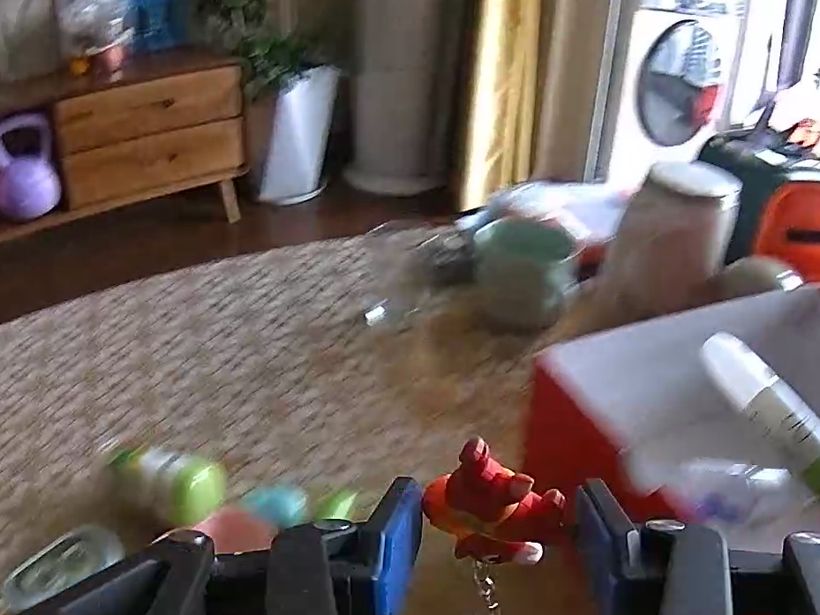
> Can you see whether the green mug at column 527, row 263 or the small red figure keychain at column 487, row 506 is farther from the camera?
green mug
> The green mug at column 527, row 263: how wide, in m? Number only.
0.086
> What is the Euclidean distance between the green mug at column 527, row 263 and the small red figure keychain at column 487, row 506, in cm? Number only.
40.6
